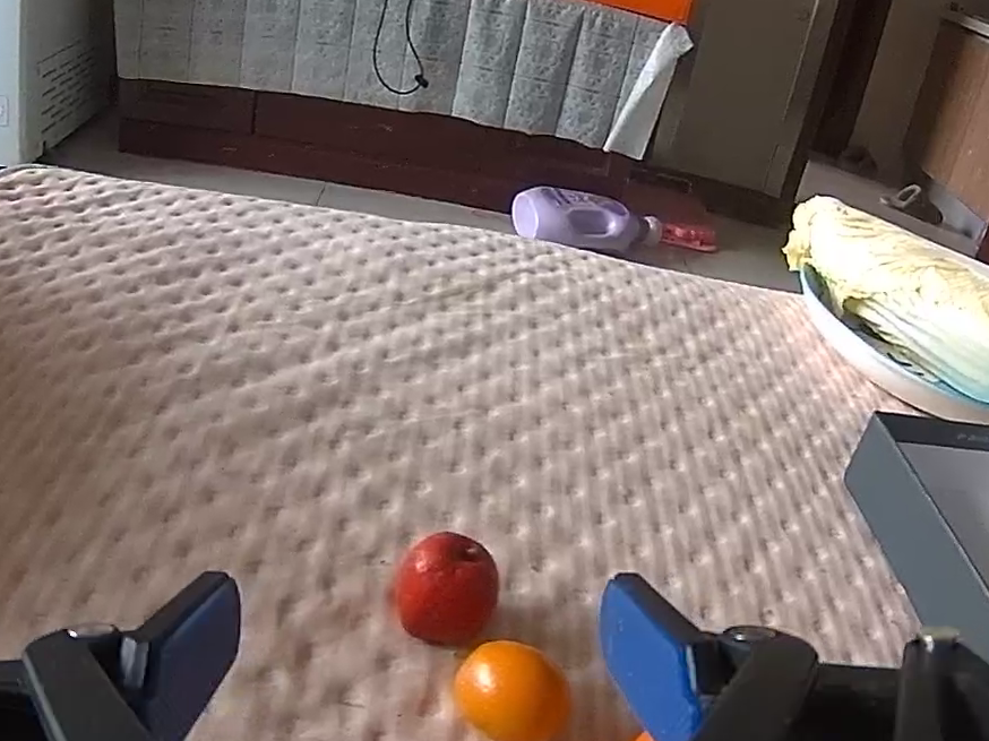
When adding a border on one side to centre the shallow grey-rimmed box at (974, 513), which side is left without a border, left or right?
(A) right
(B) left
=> B
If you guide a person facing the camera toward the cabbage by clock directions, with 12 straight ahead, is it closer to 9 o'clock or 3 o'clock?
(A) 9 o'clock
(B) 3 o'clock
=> A
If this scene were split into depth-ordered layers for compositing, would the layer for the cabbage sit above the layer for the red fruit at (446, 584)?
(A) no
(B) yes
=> A
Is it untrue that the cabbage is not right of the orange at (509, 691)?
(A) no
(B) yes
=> B
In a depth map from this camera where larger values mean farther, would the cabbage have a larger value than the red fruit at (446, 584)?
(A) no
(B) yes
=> B
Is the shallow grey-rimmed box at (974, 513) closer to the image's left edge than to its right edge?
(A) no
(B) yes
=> A
